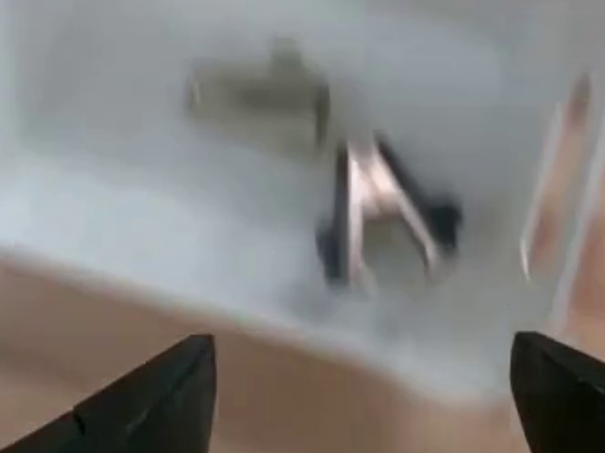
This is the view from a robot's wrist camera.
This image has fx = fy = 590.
estimated depth of the dark stapler remover near (x=358, y=201) (inches) = 8
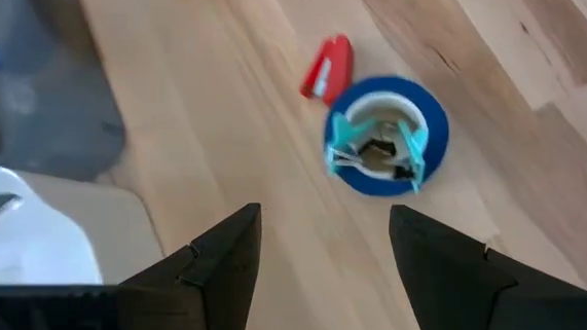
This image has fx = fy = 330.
estimated depth of the teal staple remover near (x=375, y=154) (inches) = 7
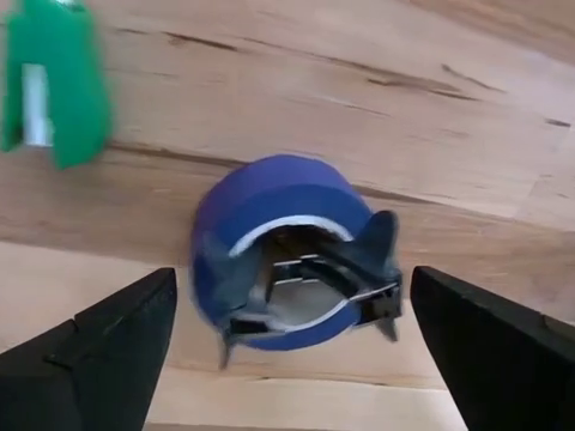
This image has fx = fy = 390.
estimated depth of the blue tape near (x=280, y=244) (inches) = 5
